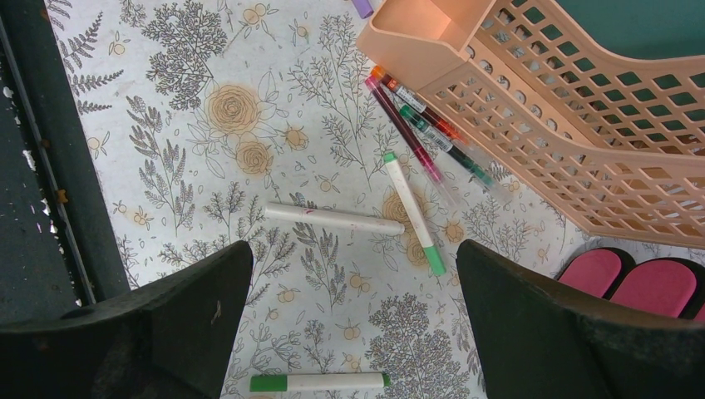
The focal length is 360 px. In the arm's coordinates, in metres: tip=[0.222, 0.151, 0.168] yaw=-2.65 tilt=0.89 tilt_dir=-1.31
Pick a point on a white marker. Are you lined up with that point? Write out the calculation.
White marker: at (285, 212)
Where the gripper would land if lowered straight down: (307, 222)
Offset right in the image ≈ -0.018 m
Offset up in the image ≈ 0.009 m
Image right, in the arm's axes = (cos(yaw), sin(yaw)) = (cos(-2.65), sin(-2.65)) = (-0.882, -0.472)
Image up, in the arm's axes = (-sin(yaw), cos(yaw)) = (0.472, -0.882)
Move = offset right × image right + offset up × image up = -0.018 × (-0.882, -0.472) + 0.009 × (0.472, -0.882) = (0.020, 0.001) m
Goal = tip + move = (0.222, 0.151) + (0.020, 0.001) = (0.242, 0.152) m
Length of the move = √(0.020² + 0.001²) = 0.02002 m
Lined up (within 0.02 m)? 0.02002 ≥ 0.02, so no
